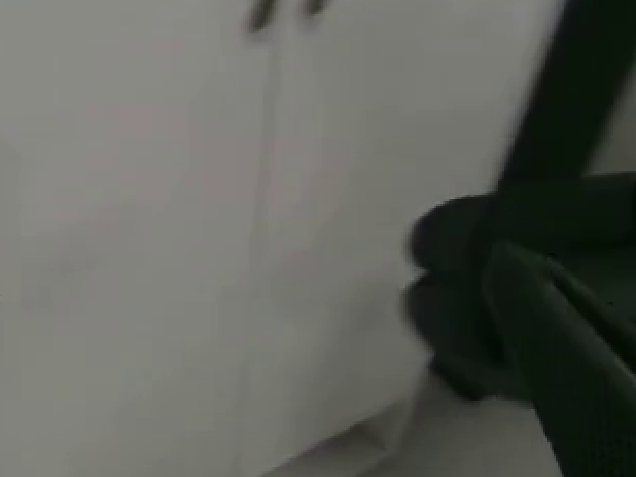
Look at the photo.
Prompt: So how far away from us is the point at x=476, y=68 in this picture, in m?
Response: 0.58 m

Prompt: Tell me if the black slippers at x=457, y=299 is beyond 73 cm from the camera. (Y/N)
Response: N

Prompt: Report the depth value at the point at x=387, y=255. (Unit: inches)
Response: 25 in

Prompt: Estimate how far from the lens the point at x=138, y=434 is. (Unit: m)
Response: 0.52 m

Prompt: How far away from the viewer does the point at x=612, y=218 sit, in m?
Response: 0.37 m

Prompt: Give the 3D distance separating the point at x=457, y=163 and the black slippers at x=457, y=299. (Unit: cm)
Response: 28 cm

